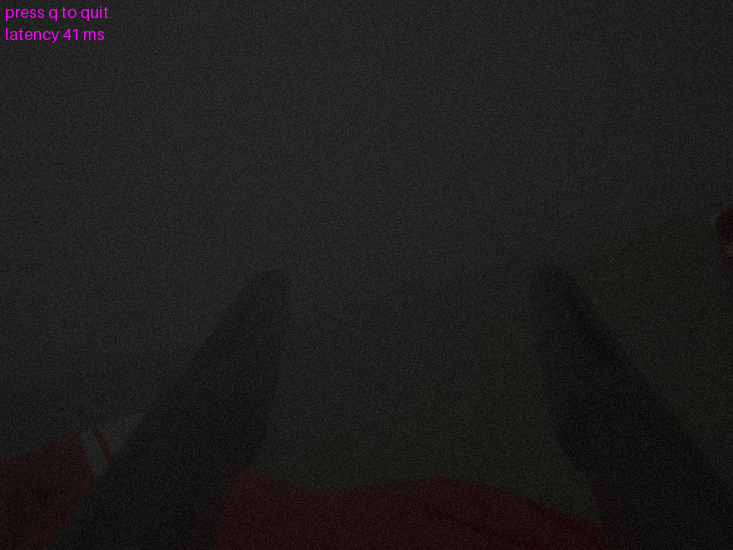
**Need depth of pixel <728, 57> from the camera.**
around 520 millimeters

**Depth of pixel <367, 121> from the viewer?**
around 596 millimeters

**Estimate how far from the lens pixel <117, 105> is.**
around 629 millimeters

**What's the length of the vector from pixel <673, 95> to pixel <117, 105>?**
around 548 millimeters

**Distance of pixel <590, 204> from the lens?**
around 593 millimeters

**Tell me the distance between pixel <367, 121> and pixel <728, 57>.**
around 346 millimeters

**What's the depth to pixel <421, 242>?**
around 637 millimeters

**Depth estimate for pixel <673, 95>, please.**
around 541 millimeters

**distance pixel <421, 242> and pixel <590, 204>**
around 179 millimeters

